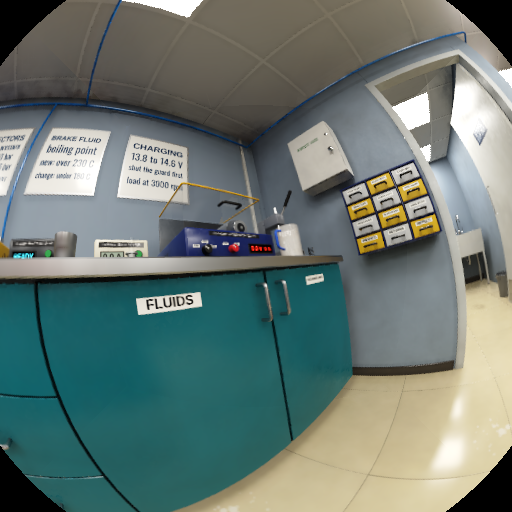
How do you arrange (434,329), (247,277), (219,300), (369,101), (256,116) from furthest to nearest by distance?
(256,116) → (369,101) → (434,329) → (247,277) → (219,300)

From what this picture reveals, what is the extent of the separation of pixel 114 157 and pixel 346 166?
4.941ft

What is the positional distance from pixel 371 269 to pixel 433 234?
1.522 feet

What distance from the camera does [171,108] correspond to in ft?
3.937

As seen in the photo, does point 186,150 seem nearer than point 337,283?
No

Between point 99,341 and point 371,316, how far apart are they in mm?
1340

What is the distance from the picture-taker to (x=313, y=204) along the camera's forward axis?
54.23 inches

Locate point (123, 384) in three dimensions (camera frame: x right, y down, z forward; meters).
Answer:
(-0.277, 0.268, 0.269)

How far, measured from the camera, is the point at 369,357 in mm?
1026

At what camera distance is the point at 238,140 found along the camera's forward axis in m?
1.766

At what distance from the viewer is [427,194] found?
0.667m

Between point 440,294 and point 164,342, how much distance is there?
131.1 centimetres

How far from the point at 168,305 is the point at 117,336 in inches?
5.49

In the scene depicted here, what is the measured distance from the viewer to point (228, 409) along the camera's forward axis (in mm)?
406

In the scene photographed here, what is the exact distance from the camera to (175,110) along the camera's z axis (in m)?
1.236

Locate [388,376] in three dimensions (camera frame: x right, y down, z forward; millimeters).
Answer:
(884, 804, 887)

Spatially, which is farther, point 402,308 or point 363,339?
point 363,339

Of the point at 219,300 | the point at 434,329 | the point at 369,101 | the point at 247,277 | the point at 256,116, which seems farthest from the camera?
the point at 256,116

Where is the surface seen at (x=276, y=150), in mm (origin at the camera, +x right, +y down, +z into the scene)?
(195, -1001, 1628)

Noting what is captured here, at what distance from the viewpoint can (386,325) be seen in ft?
3.177

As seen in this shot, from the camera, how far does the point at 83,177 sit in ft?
2.420

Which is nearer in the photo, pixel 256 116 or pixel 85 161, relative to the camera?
pixel 85 161

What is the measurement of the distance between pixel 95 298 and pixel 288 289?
599 millimetres
